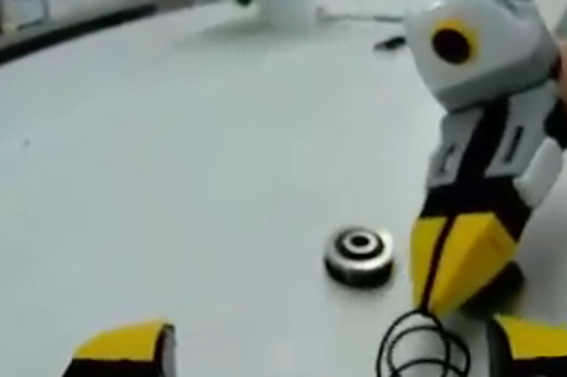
Jaw opening for the wheel at pixel 361,256? (in cm) Roughly 4.0 cm.
Please tell me the depth of the wheel at pixel 361,256 as seen from the camera. (in cm) 23.0 cm from the camera.
